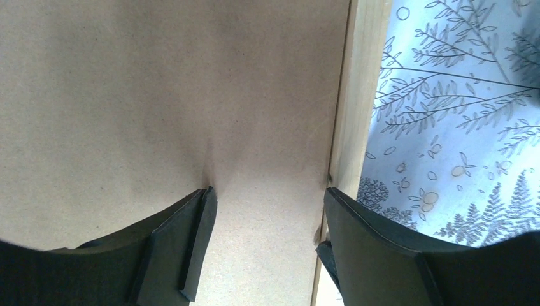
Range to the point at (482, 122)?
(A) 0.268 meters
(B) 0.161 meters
(B)
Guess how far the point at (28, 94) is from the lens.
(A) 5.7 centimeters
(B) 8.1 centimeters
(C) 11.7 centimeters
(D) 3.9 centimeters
(C)
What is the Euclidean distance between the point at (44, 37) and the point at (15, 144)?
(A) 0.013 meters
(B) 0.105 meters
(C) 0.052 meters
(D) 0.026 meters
(C)
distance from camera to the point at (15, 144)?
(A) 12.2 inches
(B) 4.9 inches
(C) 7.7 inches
(B)
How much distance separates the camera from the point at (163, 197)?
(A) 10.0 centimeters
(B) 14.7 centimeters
(B)
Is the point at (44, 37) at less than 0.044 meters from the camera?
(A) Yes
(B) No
(B)
